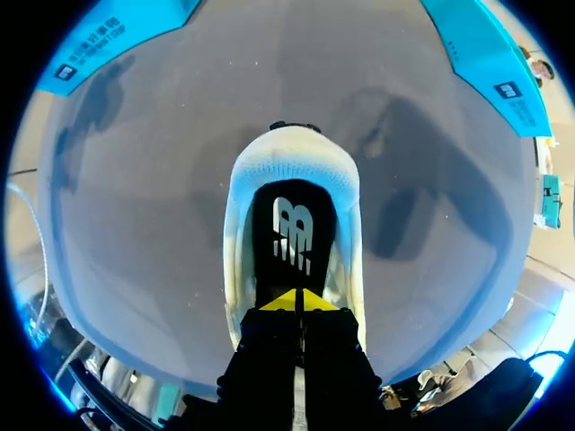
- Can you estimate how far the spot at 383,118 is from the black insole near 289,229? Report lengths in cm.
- 15.1 cm
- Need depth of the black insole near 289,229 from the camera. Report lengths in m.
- 0.129 m
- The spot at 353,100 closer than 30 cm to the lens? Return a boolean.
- true
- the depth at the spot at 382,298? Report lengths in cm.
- 20.7 cm
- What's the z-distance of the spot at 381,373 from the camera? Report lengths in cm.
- 25.3 cm
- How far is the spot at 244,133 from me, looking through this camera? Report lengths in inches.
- 6.0 in
